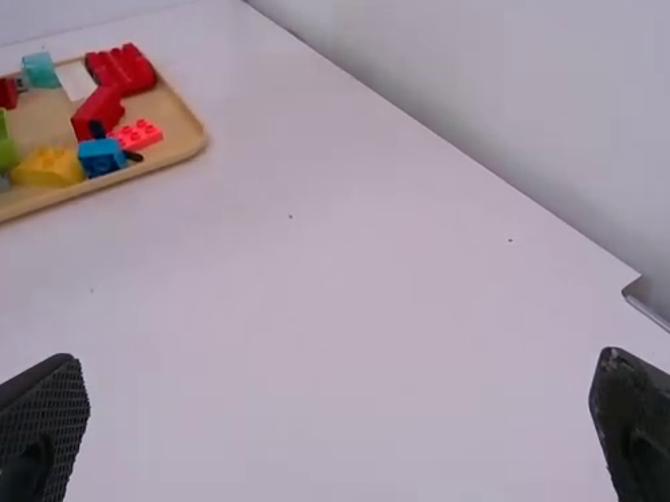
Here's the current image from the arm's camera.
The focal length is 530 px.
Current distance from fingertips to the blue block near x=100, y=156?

413 millimeters

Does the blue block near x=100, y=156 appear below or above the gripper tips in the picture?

above

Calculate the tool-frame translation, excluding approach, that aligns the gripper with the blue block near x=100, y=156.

left by 203 millimeters, down by 100 millimeters

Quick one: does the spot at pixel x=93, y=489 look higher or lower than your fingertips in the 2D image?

lower

